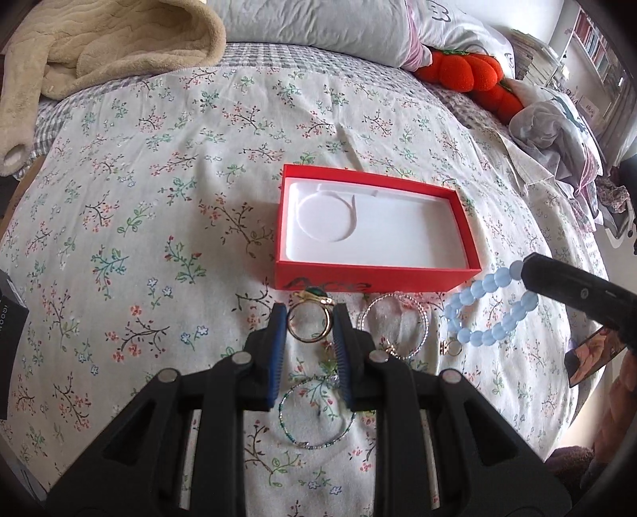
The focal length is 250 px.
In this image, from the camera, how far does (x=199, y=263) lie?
198mm

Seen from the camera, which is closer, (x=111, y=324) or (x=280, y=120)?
(x=111, y=324)

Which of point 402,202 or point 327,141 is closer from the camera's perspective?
point 402,202

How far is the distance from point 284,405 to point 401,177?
0.29m

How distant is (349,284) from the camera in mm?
192

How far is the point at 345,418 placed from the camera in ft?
0.52

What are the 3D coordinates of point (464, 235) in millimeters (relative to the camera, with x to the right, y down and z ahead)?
(152, -15, 203)

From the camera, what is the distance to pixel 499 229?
0.986 feet

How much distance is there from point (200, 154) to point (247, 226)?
0.12 m

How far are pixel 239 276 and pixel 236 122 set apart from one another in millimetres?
251

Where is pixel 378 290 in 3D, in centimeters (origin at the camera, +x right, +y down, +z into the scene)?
(6.3, 3.6, 21.1)

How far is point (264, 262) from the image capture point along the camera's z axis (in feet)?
0.70

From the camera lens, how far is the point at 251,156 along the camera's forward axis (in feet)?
0.93

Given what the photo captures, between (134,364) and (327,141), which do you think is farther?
(327,141)

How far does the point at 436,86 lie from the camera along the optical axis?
23.36 inches

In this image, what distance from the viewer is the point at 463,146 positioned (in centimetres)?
39.3

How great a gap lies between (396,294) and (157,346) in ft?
0.69
